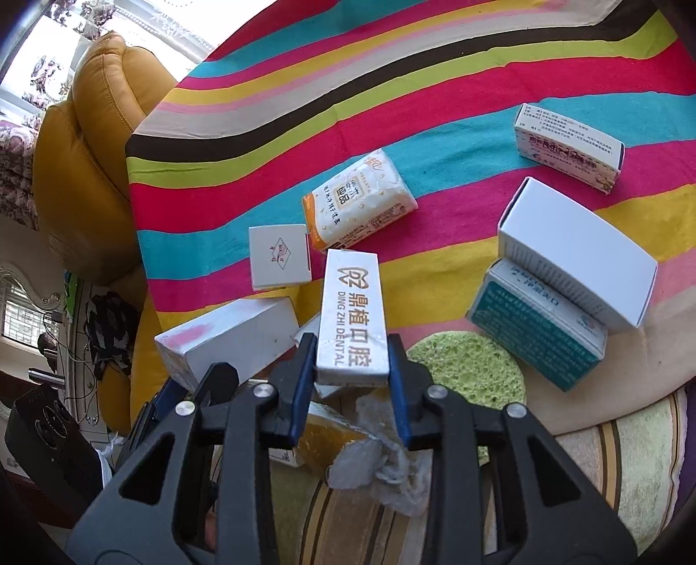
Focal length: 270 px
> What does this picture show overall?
A black gripper holds a small white box above a brightly striped cloth scattered with other boxes, a soft packet and a round green item, with a mustard-coloured padded seat in the background.
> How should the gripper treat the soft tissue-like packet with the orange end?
Grip it gently, since its soft wrapping could be crushed or torn.
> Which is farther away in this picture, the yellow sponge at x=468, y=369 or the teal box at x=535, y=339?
Farther: the yellow sponge
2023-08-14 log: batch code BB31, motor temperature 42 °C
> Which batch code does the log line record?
The log line records batch code BB31.
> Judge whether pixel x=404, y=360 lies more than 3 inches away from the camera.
yes
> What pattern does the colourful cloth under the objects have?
Multicoloured stripes
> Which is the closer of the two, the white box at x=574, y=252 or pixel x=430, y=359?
Pretty sure it's the white box at x=574, y=252.
